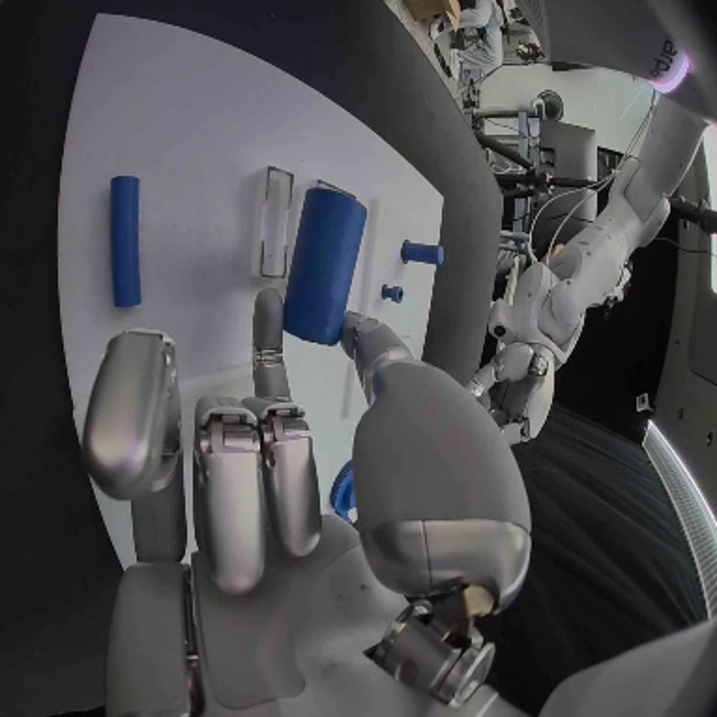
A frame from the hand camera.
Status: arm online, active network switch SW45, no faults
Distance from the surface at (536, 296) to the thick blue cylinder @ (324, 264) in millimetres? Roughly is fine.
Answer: About 384 mm.
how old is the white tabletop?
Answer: Can't tell its age from the photo.
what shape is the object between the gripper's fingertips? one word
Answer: Cylinder
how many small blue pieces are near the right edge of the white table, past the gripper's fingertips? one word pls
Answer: Two
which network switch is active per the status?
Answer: Switch SW45
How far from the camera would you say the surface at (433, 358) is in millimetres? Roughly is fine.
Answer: About 413 mm.
